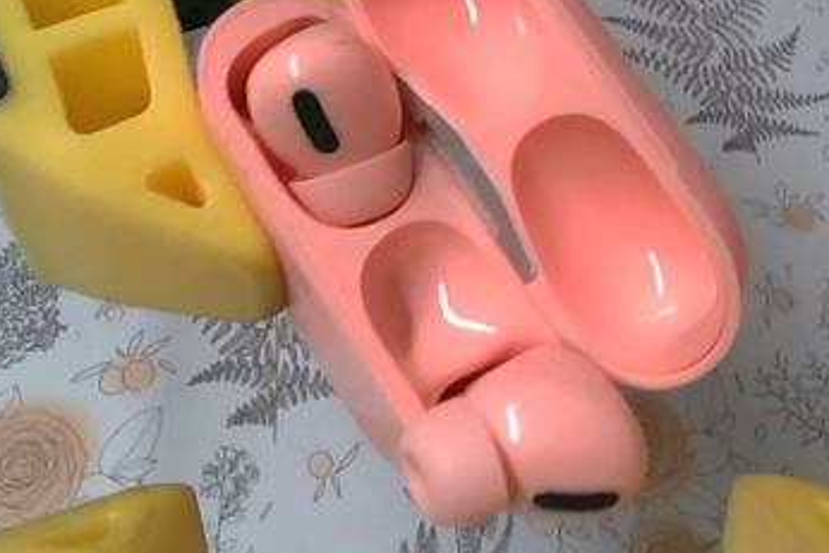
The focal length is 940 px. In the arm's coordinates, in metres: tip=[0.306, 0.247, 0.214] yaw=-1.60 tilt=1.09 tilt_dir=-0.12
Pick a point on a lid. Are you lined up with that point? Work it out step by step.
Lid: pixel (604, 135)
Going straight down, the gripper lands at: (466, 525)
Offset right in the image ≈ 0.009 m
Offset up in the image ≈ 0.030 m
Image right, in the arm's axes = (cos(yaw), sin(yaw)) = (cos(-1.60), sin(-1.60)) = (-0.029, -1.000)
Image up, in the arm's axes = (-sin(yaw), cos(yaw)) = (1.000, -0.029)
Move = offset right * image right + offset up * image up = 0.009 * (-0.029, -1.000) + 0.030 * (1.000, -0.029) = (0.030, -0.010) m
Goal = tip + move = (0.306, 0.247) + (0.030, -0.010) = (0.336, 0.237) m
Length of the move = sqrt(0.030^2 + (-0.010)^2) = 0.032 m
Lined up (within 0.02 m)? 0.032 >= 0.02, so no
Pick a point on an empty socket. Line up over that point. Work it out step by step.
Empty socket: pixel (444, 302)
Going straight down, the gripper lands at: (466, 525)
Offset right in the image ≈ -0.004 m
Offset up in the image ≈ 0.022 m
Image right, in the arm's axes = (cos(yaw), sin(yaw)) = (cos(-1.60), sin(-1.60)) = (-0.029, -1.000)
Image up, in the arm's axes = (-sin(yaw), cos(yaw)) = (1.000, -0.029)
Move = offset right * image right + offset up * image up = -0.004 * (-0.029, -1.000) + 0.022 * (1.000, -0.029) = (0.022, 0.003) m
Goal = tip + move = (0.306, 0.247) + (0.022, 0.003) = (0.328, 0.250) m
Length of the move = sqrt(0.022^2 + 0.003^2) = 0.022 m
Already lined up (within 0.02 m)? 0.022 >= 0.02, so no
